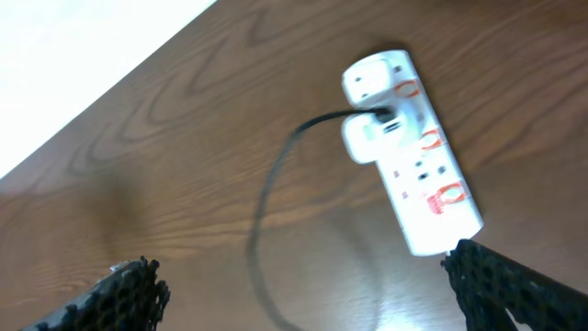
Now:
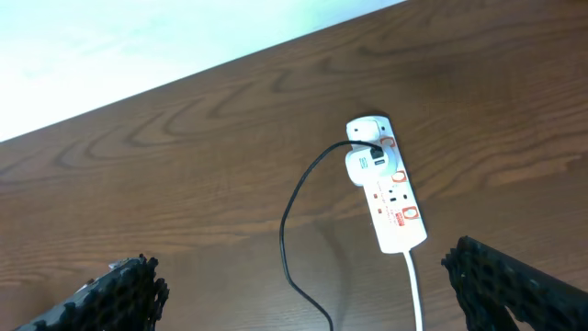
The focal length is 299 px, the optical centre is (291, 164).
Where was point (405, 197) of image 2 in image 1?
[442, 170]
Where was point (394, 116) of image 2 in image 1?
[416, 44]
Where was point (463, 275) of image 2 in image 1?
on the gripper
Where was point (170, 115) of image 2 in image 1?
[150, 101]
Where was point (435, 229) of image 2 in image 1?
[494, 212]
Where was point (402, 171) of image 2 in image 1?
[434, 130]
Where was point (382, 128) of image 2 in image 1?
[397, 68]
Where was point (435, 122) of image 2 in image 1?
[485, 40]
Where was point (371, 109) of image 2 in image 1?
[380, 41]
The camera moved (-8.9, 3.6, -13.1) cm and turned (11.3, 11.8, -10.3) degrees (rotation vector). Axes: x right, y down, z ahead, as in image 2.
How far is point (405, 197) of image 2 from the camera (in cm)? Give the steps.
Same point in image 1: (442, 170)
Lens distortion: small
Corrected for the turn = (442, 170) rotated by (-11.3, -11.8, 10.3) degrees = (366, 248)
Disparity in y = 248 - 197 = 51 px
Pixels from centre = 248 - 164 = 84 px
Depth = (focal length * move down - pixels from centre * move ahead) / disparity = (299 * 3.6 - 84 * (-13.1)) / 51 = (1076.4 - (-1100.4)) / 51 = 2176.8 / 51 = 42.7 cm
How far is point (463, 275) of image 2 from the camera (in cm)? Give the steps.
Same point in image 1: it moves with the camera, so can't triangulate
Estimated depth: about 8.2 cm
